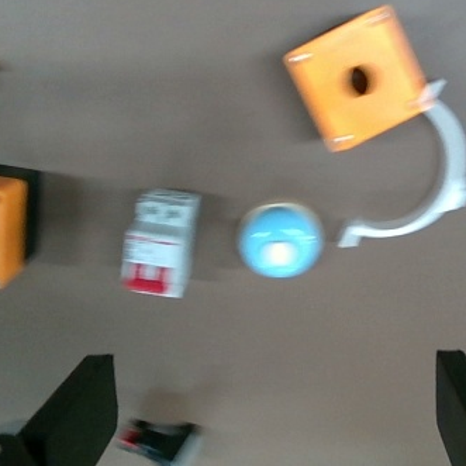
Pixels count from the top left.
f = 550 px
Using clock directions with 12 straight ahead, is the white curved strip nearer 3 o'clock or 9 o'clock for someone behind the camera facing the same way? 3 o'clock
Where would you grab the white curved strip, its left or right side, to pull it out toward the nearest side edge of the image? right
